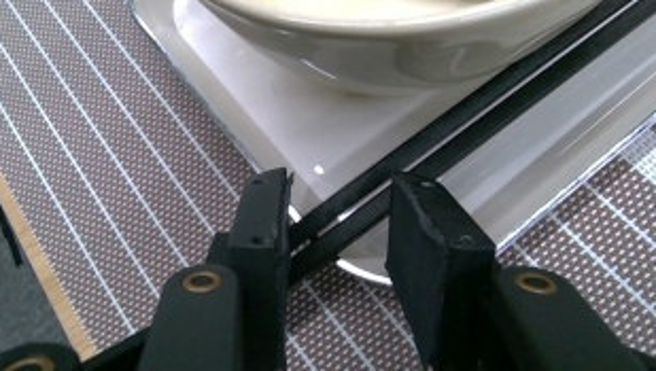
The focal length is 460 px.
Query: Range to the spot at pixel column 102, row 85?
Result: 0.164 m.
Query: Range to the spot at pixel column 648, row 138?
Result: 0.130 m.
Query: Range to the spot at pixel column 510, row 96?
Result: 0.103 m.
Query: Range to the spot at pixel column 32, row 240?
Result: 0.152 m.
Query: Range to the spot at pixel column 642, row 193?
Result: 0.126 m.
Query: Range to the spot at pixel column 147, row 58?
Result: 0.163 m.
